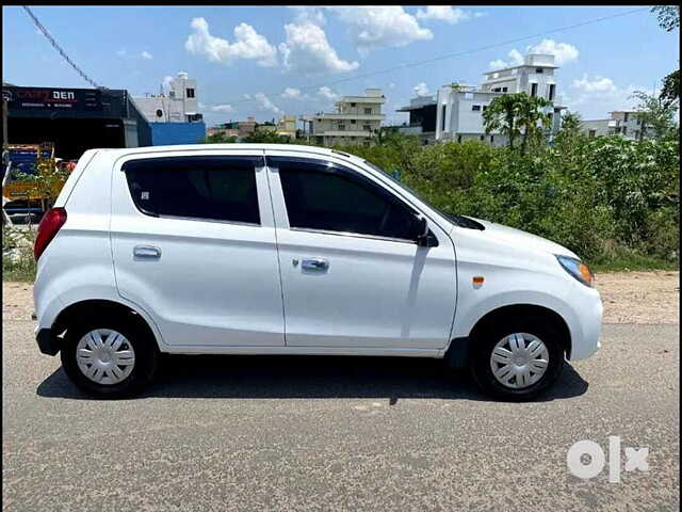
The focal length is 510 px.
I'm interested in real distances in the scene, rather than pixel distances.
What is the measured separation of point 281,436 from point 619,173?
31.1 feet

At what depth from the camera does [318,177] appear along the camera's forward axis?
3844 millimetres

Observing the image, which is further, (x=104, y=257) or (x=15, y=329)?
(x=15, y=329)

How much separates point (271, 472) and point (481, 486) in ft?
4.00

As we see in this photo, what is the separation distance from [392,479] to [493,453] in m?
0.72

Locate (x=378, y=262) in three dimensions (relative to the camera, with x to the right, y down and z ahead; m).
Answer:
(0.28, 0.05, 3.71)

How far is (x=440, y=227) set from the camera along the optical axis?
3.79m

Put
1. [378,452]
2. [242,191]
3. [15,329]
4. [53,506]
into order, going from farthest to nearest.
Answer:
[15,329], [242,191], [378,452], [53,506]

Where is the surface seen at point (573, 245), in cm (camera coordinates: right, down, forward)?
(396, -17, 868)

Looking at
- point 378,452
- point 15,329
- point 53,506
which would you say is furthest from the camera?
point 15,329

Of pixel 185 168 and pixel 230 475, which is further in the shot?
pixel 185 168

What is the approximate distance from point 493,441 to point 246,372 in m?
2.13

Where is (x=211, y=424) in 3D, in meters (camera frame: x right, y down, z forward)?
(-0.91, 1.17, 3.57)

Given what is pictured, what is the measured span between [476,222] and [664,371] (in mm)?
2101

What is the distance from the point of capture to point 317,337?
12.5 feet

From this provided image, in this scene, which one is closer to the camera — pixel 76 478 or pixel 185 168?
pixel 76 478

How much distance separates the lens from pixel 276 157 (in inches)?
152

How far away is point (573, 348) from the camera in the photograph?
3.85 meters

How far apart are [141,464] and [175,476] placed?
270mm

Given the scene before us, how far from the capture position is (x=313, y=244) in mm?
3705

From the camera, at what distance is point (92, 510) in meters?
2.69

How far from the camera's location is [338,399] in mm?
3941

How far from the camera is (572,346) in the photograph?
3.85 metres
